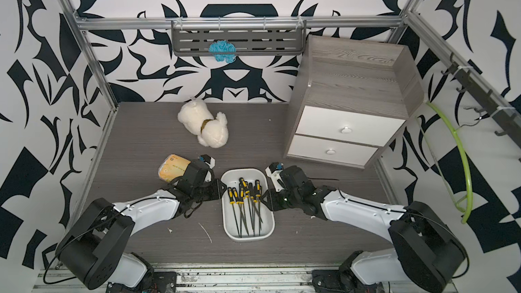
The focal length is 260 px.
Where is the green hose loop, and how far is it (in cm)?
(446, 117), 73.4 cm
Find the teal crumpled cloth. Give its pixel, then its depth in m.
(224, 50), 0.928 m
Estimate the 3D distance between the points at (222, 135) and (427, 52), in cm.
75.4
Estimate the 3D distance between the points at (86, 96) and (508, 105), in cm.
131.3
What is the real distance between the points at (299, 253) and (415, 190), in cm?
48.1
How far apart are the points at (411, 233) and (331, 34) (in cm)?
80.3
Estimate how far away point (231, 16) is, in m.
0.953
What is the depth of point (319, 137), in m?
0.900
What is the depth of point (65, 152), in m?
0.912
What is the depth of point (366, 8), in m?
0.932
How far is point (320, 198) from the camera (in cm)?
64.1
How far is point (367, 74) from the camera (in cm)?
87.9
